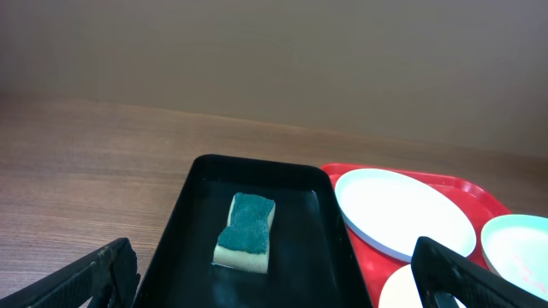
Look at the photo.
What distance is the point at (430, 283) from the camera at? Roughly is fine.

About 8 cm

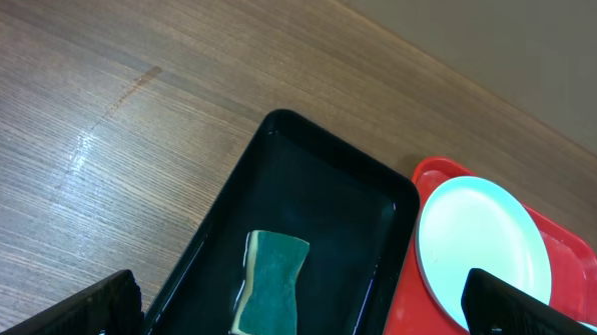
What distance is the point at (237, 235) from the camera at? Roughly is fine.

About 31 cm

